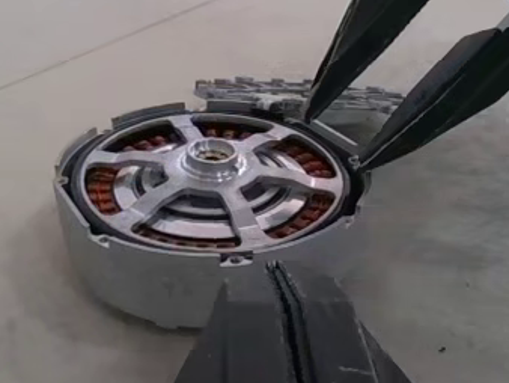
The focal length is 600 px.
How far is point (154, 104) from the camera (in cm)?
27.5
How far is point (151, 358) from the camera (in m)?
0.150
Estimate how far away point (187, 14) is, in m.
0.396
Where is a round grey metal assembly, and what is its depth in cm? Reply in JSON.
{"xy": [175, 199], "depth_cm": 16.6}
